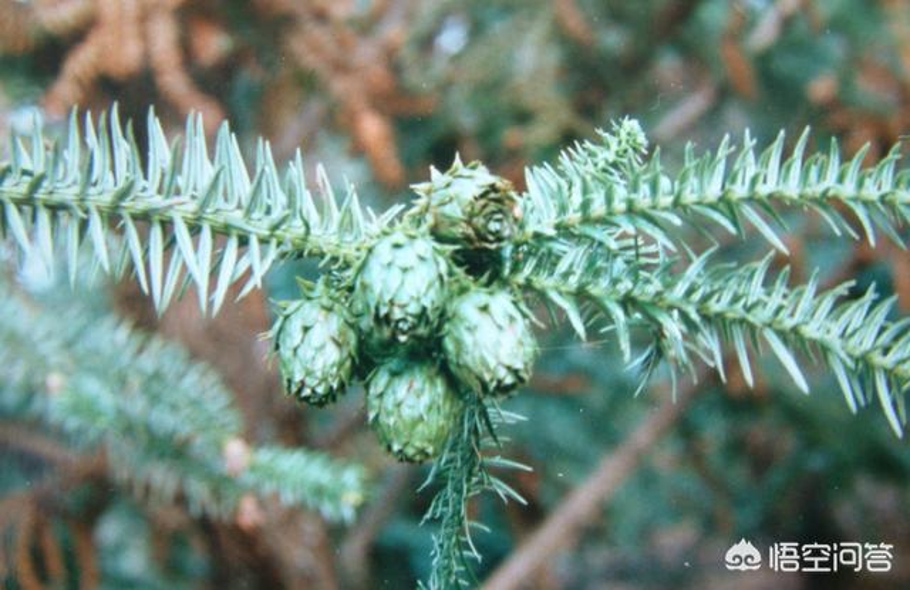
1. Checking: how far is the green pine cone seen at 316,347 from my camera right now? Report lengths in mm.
359 mm from the camera.
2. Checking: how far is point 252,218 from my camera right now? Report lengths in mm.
368 mm from the camera.
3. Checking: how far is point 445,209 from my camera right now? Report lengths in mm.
364 mm from the camera.
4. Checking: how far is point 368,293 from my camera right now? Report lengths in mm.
356 mm from the camera.
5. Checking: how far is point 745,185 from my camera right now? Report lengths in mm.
370 mm from the camera.
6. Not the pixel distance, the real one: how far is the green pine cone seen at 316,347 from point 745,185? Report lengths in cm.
12 cm
